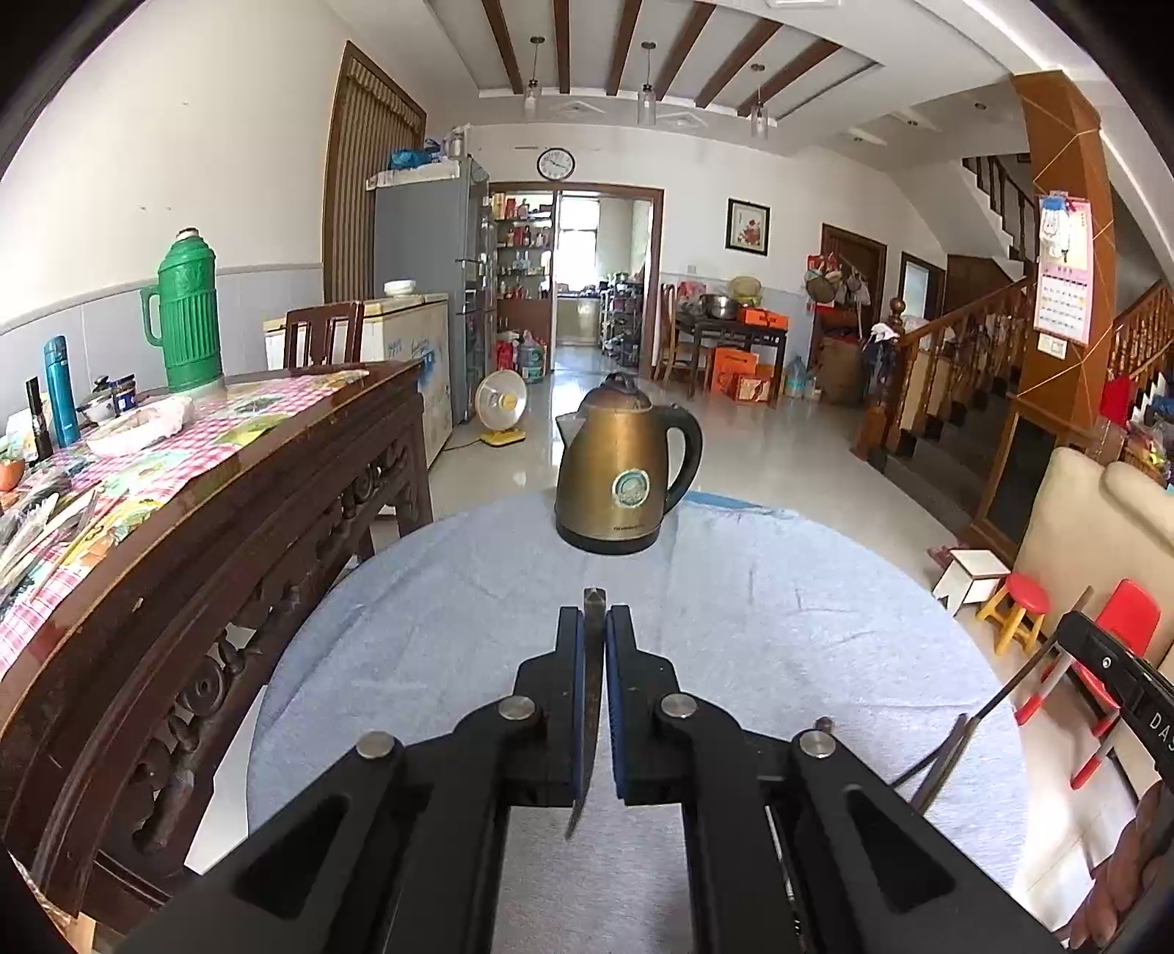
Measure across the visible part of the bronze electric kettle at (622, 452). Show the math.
Actual size ~ 22.2 cm
Opposite edges: (567, 542), (652, 404)
Size in pixels = sqrt((652 - 567)**2 + (542 - 404)**2) = 162 px
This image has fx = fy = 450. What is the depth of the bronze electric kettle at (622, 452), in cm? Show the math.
Distance = focal length * actual size / size in pixels = 450 * 22.2 / 162 = 61.7 cm
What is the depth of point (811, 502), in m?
2.193
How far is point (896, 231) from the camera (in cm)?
365.8
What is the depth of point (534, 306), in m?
4.181
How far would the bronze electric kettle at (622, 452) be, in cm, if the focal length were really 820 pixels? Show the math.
Distance = focal length * actual size / size in pixels = 820 * 22.2 / 162 = 112.4 cm
